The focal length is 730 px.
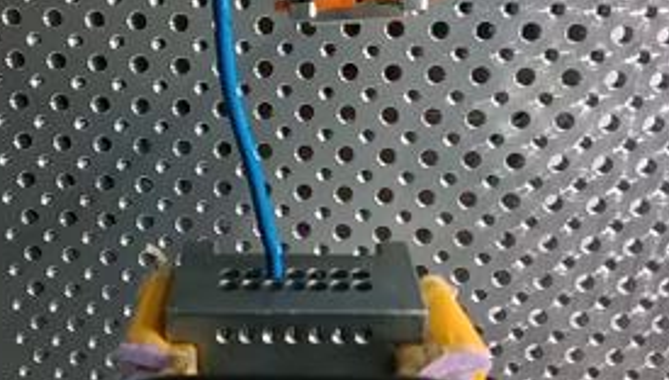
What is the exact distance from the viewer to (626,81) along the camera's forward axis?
0.340m

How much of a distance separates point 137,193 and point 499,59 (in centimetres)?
18.5

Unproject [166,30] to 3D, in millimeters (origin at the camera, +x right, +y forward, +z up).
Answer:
(-78, 337, 74)

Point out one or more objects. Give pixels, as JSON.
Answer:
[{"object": "connector", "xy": [293, 295]}]

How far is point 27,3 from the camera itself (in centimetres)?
33.5

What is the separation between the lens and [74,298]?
0.378m

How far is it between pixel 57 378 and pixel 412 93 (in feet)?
0.799

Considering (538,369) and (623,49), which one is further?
(538,369)

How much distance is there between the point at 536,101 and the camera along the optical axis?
13.49 inches

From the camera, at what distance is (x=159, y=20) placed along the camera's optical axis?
0.336 meters

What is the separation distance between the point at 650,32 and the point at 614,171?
0.210 feet

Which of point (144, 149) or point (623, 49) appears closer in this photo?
point (623, 49)

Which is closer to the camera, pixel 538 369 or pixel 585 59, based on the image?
pixel 585 59

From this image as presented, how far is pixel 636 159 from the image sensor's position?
350 millimetres

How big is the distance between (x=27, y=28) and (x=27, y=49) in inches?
0.40

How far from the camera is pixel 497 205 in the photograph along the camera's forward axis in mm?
358

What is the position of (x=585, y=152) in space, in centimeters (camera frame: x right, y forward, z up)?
(11.6, 34.9, 1.8)

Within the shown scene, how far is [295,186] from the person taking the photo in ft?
1.171
